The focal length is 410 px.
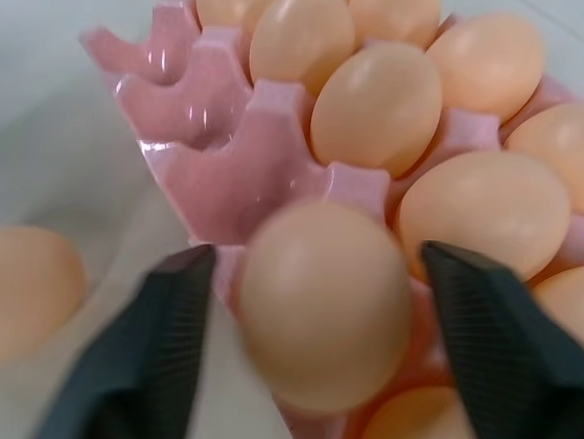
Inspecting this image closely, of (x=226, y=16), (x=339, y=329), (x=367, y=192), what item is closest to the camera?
(x=339, y=329)

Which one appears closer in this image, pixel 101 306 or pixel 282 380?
pixel 282 380

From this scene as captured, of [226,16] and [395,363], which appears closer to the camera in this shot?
[395,363]

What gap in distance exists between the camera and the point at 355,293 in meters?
0.082

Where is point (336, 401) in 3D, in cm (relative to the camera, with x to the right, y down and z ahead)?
(0.9, 3.7, 8.2)

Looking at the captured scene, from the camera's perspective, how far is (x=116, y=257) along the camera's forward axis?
0.143 metres

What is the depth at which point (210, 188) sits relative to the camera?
12.1 centimetres

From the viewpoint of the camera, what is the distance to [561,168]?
0.108 m

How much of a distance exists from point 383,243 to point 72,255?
0.091 meters

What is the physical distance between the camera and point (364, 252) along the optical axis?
8.7 centimetres

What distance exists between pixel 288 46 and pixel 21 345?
11.5cm

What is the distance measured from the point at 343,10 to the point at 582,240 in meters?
0.099

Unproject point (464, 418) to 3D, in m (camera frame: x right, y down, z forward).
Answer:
(0.033, 0.039, 0.078)

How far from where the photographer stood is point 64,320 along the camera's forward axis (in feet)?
0.387

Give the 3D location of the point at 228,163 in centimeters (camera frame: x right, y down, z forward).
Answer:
(-1.9, -1.7, 12.3)

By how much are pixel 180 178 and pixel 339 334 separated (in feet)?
0.209

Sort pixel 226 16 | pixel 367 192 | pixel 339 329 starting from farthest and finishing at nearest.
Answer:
pixel 226 16 → pixel 367 192 → pixel 339 329

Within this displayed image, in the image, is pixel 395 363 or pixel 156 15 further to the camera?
pixel 156 15

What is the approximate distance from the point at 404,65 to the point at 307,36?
3.5 cm

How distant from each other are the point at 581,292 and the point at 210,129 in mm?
123

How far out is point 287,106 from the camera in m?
0.119

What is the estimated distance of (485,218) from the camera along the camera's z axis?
9.6cm

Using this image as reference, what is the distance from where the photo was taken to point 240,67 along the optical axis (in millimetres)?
142
